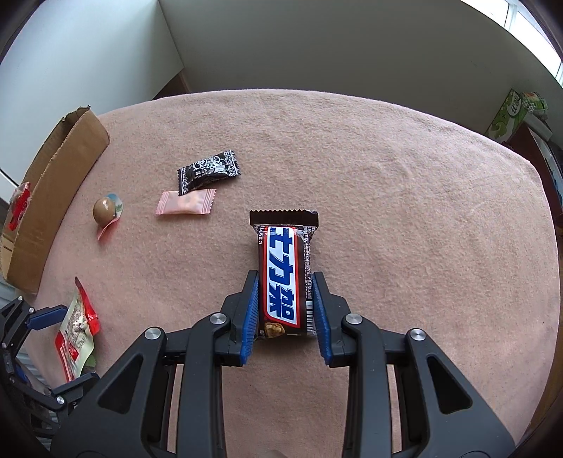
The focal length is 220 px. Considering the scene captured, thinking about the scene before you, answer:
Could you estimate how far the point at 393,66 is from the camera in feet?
1.402

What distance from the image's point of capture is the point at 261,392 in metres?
0.094

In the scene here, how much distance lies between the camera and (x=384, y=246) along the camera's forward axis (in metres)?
0.126

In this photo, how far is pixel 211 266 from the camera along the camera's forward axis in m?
0.131

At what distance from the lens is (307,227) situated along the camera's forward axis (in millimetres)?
122

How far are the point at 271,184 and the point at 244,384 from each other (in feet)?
0.434

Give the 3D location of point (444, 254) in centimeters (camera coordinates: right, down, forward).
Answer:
(11.2, 2.2, 11.8)

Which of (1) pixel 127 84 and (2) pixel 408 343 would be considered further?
(1) pixel 127 84

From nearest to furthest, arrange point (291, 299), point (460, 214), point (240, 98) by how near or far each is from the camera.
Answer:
point (291, 299)
point (460, 214)
point (240, 98)

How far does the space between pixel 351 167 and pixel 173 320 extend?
16.3cm

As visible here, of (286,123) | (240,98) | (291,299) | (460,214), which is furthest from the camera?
(240,98)

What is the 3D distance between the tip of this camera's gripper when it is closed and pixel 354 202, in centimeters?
6.9

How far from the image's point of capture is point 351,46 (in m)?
0.415

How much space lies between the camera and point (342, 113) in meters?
0.177

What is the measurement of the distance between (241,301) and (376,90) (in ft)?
2.228

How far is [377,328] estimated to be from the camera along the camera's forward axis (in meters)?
0.071

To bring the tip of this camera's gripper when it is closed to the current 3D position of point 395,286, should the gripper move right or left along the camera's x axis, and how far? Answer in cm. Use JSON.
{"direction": "right", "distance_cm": 6.8}

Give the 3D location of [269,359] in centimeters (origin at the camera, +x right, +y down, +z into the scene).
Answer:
(-0.7, 7.6, 10.3)

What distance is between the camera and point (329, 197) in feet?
0.470

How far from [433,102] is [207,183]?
0.707 m

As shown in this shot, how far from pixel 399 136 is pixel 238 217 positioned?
15.3 cm

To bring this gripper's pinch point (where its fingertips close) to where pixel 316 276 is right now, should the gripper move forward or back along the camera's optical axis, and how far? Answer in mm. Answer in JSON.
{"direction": "back", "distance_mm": 20}

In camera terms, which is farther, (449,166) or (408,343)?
(449,166)

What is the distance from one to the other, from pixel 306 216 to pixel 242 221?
0.044 metres

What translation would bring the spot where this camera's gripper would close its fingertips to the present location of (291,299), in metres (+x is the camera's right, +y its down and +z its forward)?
(0.003, 0.001, -0.030)

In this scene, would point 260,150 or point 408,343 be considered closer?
point 408,343

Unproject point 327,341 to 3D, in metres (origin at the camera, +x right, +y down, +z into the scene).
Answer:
(0.017, 0.044, 0.071)
